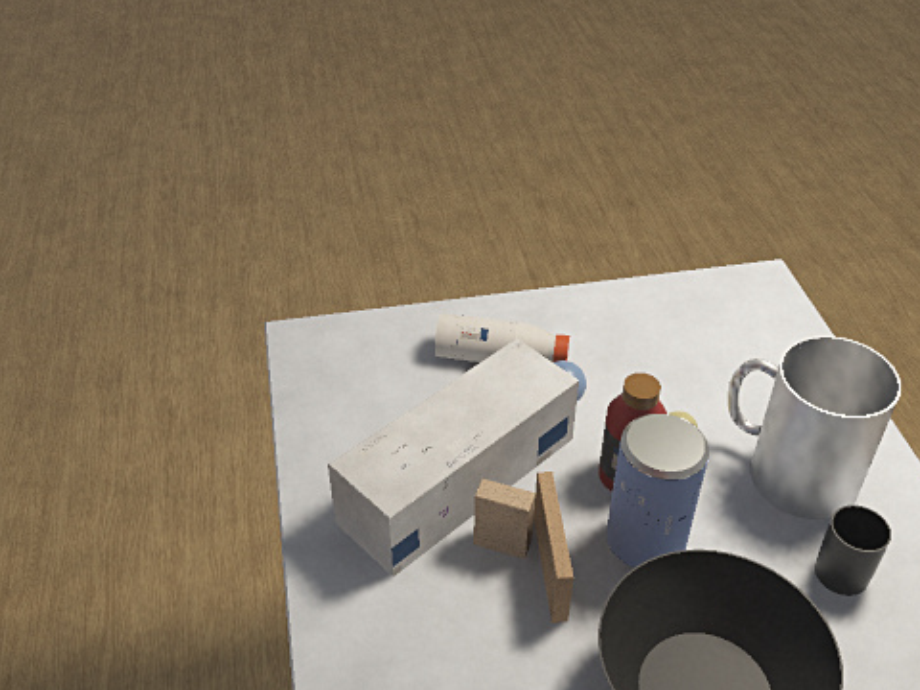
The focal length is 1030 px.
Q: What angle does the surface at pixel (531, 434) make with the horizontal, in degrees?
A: 90°.
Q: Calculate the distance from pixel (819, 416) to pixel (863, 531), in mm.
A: 106mm.
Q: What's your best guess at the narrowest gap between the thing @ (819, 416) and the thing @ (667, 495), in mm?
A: 84mm.
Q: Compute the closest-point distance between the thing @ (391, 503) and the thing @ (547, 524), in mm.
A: 36mm.
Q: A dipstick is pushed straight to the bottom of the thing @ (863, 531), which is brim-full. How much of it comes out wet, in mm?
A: 55mm.
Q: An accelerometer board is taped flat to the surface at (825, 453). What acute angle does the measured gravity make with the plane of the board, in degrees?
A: 0°.
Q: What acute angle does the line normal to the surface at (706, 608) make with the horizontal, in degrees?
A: 35°.
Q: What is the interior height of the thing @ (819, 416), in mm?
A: 120mm.
